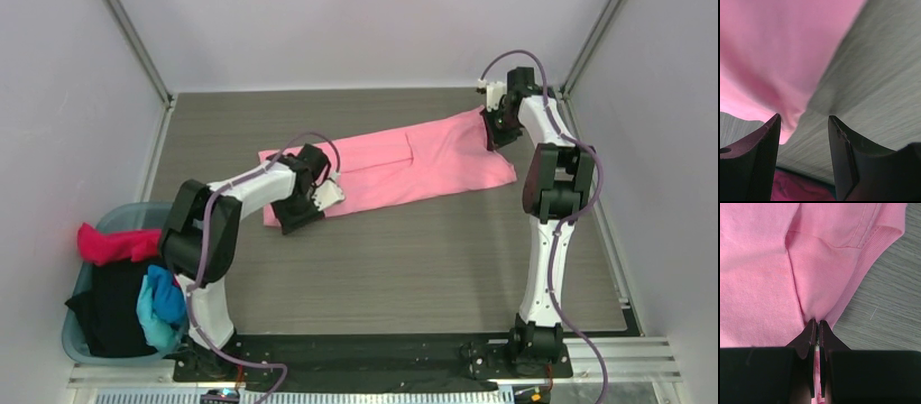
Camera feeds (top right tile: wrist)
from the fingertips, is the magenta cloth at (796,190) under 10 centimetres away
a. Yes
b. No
b
